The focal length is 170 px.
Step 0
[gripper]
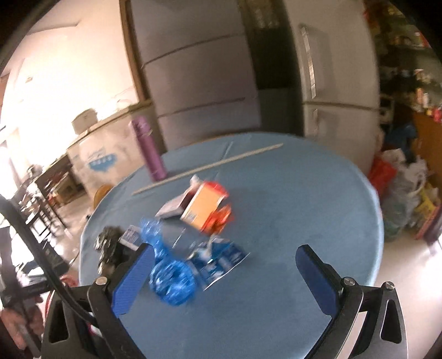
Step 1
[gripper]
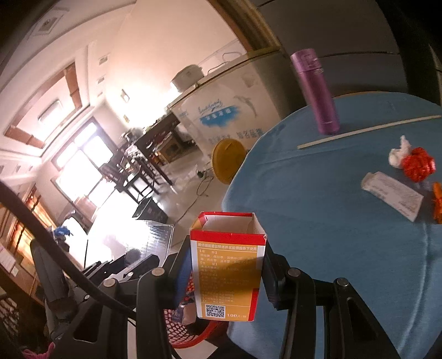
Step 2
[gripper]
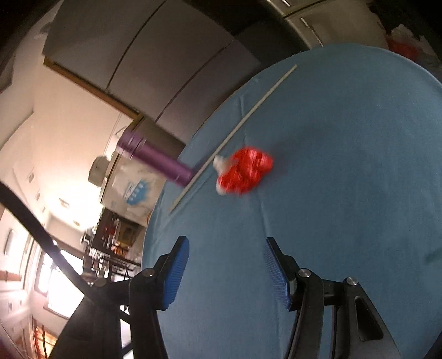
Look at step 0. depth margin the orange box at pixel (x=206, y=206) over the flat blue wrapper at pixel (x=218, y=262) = 45 millimetres
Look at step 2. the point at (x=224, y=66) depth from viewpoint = 575 millimetres
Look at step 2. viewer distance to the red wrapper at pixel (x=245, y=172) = 259 millimetres
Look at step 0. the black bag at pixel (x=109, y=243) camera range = 294 millimetres
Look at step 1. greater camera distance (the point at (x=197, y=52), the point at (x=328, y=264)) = the point at (x=197, y=52)
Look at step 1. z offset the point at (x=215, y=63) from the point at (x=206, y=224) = 1364 millimetres
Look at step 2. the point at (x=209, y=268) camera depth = 260 millimetres
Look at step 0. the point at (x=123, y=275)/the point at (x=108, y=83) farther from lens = the point at (x=108, y=83)
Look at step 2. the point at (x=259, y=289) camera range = 181 millimetres
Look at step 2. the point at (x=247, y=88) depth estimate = 521 millimetres
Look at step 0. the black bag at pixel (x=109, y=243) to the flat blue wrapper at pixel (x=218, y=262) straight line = 236 millimetres
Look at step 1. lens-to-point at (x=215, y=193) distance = 1614 millimetres
